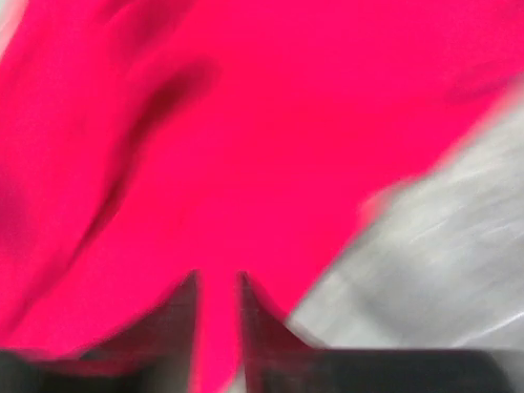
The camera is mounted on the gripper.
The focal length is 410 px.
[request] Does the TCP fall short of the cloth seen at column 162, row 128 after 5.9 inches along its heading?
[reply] no
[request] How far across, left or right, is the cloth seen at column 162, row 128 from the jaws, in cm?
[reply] Just about 3.1 centimetres to the left.
